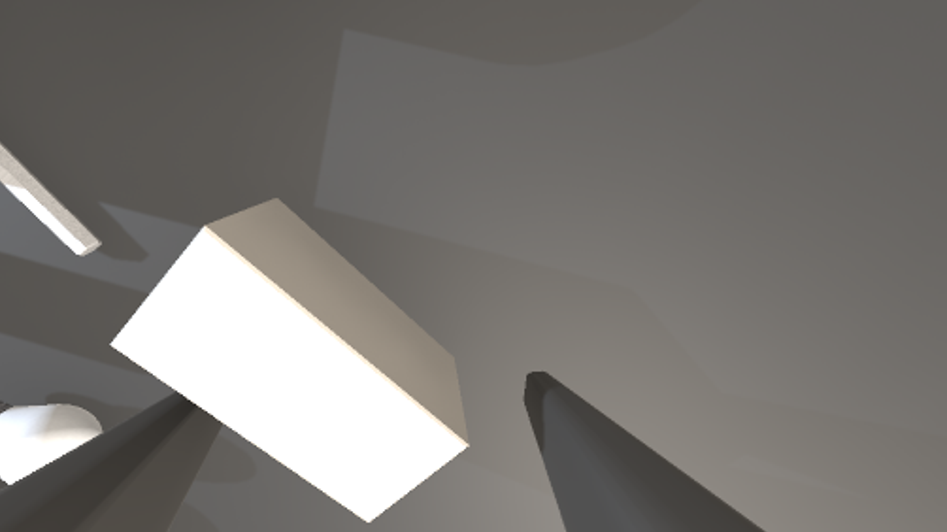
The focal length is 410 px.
**how far should the hand go to the side and up or down to be in front of the block located at <302, 359>**
Correction is 1.2 cm left and 2.6 cm up.

**Looking at this frame, how far are the fingertips from the bulb?**
Estimated at 10.3 cm.

**Side of the driver bit with respect to the end effector: left or right?**
Going by the photo, left.

**how far should the hand go to the side and up or down to be in front of point <329, 51>**
1.0 cm left and 8.5 cm up.

**Determine the axial distance between the fingertips and the driver bit.**
1.2 cm or so.

